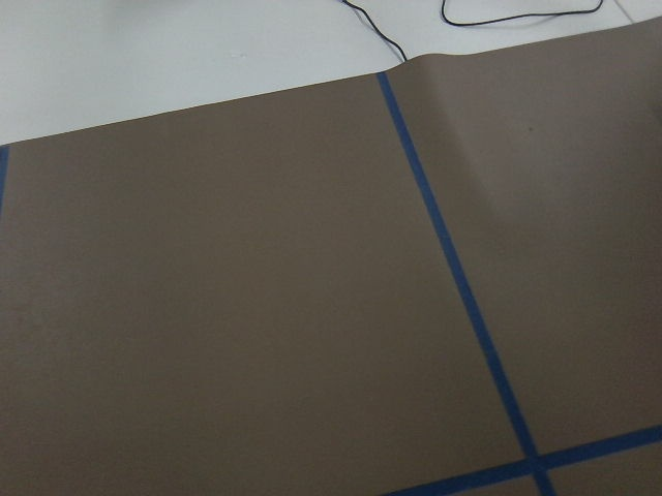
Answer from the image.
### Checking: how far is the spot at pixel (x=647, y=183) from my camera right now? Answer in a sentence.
In camera coordinates, the spot at pixel (x=647, y=183) has a depth of 42.8 centimetres.

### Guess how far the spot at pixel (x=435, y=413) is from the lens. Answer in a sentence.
The distance from the camera to the spot at pixel (x=435, y=413) is 34.8 centimetres.

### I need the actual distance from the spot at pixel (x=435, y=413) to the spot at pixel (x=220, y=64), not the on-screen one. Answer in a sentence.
The 3D distance between the spot at pixel (x=435, y=413) and the spot at pixel (x=220, y=64) comes to 58.3 centimetres.

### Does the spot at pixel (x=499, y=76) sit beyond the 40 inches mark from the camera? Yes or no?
no

